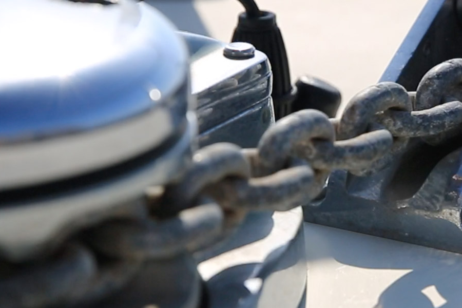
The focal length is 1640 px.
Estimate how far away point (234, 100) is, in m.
0.66
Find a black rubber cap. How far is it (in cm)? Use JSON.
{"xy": [273, 51], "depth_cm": 80.0}
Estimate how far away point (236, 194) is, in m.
0.53
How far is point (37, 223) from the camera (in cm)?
49.0
